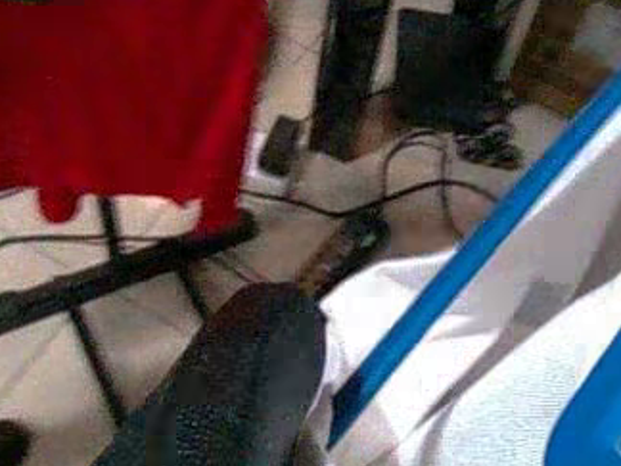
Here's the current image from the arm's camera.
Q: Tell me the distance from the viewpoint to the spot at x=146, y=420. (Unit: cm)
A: ~7.1 centimetres
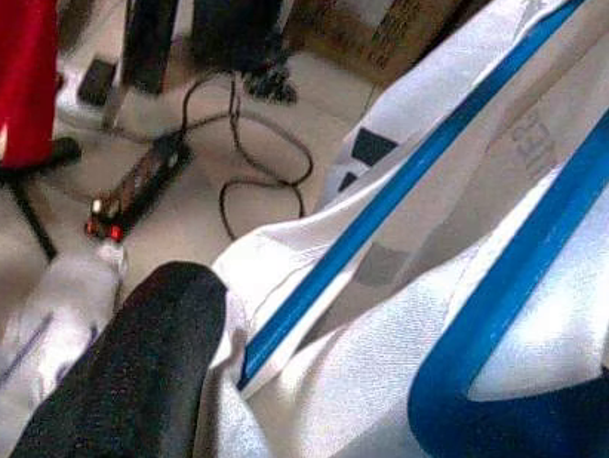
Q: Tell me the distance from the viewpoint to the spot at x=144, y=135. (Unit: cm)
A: ~103.6 centimetres
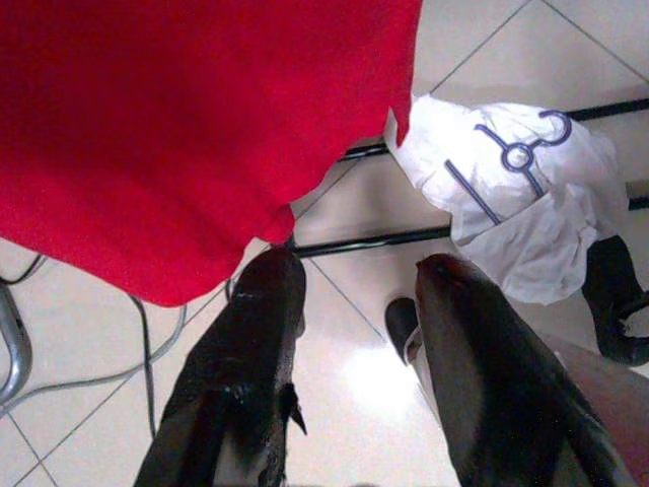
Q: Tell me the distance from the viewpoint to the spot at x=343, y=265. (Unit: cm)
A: ~65.1 centimetres
